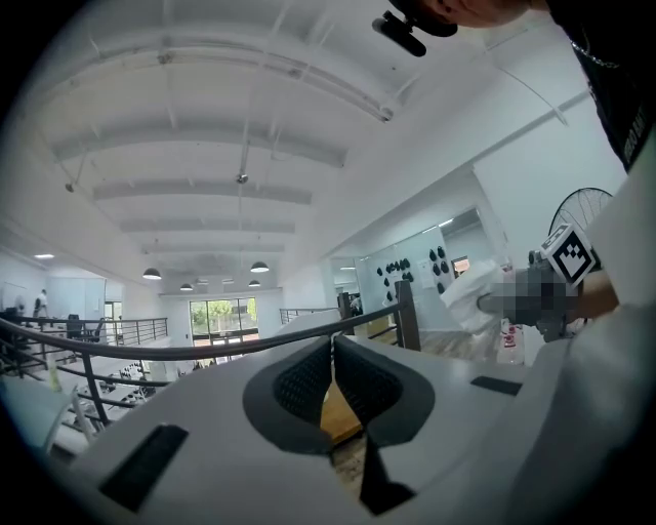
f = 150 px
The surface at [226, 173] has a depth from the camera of 2439 mm.
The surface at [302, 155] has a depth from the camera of 2233 mm.
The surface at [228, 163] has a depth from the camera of 2221 mm.
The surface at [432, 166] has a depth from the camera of 1271 mm.
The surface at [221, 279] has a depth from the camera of 5885 mm.
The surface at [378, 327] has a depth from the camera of 3614 mm.
